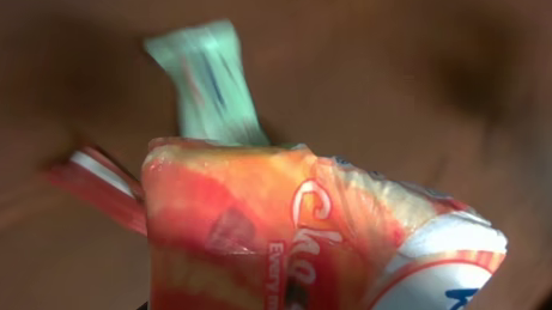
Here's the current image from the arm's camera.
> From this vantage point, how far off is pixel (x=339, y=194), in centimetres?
about 7.0 cm
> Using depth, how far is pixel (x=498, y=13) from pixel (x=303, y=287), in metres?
about 0.505 m
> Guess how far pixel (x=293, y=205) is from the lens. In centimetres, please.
about 7.0 cm
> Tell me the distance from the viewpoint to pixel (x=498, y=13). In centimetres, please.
about 45.6 cm
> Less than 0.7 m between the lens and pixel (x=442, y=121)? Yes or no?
yes
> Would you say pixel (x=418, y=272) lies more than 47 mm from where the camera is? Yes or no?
yes
